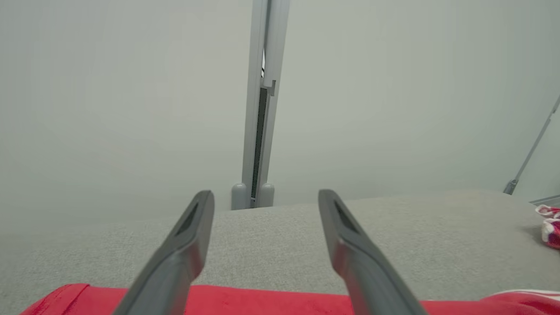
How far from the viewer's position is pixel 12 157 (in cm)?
49.7

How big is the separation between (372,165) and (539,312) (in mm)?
629

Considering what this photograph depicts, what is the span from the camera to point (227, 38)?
553 mm

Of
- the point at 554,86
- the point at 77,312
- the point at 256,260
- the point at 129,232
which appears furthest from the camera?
the point at 554,86

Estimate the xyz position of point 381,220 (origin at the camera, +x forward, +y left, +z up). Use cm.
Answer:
(38.3, -14.9, -9.3)

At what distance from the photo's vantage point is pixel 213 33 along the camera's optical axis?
1.777ft

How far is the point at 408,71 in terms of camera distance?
70.8 cm

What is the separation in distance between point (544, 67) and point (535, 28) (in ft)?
0.50

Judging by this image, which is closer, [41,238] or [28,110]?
[41,238]

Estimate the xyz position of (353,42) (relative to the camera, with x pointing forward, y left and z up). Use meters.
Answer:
(0.633, -0.171, 0.267)

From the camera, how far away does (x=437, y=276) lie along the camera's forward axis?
0.916ft

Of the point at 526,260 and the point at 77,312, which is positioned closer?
the point at 77,312

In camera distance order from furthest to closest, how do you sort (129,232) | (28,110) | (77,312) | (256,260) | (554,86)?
(554,86) > (28,110) > (129,232) > (256,260) > (77,312)

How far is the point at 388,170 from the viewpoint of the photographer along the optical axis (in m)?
0.83

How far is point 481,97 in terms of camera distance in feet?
2.69

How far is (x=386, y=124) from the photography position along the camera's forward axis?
0.75 m

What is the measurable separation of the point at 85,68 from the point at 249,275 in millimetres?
500

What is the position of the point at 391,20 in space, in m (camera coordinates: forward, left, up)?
(0.639, -0.260, 0.321)

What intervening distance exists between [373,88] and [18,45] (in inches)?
29.18

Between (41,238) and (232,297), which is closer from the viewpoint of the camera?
(232,297)

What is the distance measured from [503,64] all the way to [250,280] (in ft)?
3.16

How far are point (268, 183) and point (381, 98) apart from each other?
376 millimetres

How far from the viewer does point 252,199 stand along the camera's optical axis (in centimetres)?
73.9
